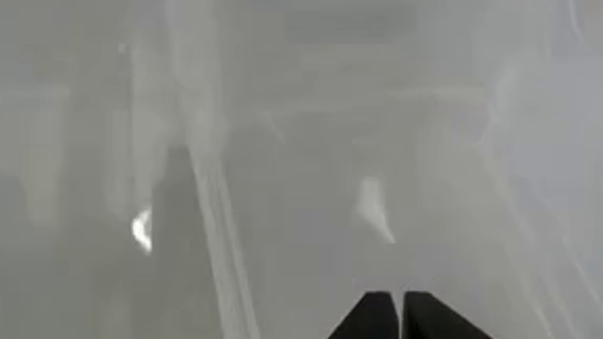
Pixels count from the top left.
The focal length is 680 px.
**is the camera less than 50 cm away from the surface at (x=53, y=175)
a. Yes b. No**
a.

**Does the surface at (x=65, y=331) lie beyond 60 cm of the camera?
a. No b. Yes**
a.

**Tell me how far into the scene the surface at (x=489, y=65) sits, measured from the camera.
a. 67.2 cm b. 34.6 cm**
b.

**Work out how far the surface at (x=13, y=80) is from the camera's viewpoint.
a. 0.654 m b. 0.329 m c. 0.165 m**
b.

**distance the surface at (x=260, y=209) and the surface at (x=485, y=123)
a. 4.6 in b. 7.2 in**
a.

